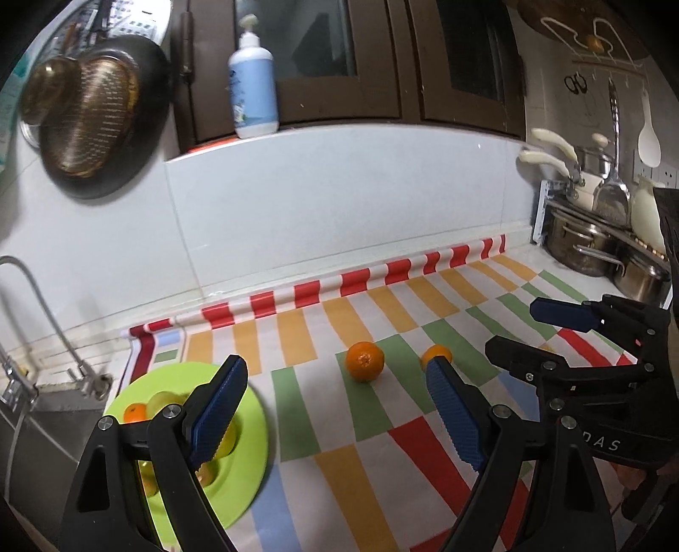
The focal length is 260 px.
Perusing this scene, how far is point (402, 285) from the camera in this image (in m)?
0.413

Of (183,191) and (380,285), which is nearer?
(183,191)

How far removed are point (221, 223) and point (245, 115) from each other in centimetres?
14.8

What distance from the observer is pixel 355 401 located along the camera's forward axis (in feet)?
0.797

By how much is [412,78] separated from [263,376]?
528 mm

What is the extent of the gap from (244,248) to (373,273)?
195 millimetres

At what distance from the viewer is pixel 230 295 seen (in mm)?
357

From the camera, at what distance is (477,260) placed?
18.28 inches

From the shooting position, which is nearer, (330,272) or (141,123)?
(141,123)

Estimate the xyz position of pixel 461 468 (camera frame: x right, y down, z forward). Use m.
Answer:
(0.106, 0.153, 0.165)

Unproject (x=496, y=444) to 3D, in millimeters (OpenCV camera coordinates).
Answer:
(46, 45, 55)

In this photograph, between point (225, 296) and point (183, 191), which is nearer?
point (183, 191)

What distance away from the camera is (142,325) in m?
0.314

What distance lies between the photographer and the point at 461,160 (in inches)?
14.84

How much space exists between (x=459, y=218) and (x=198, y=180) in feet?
1.423

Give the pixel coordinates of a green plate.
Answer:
(251, 424)

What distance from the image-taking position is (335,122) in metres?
0.351

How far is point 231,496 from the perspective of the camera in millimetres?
147
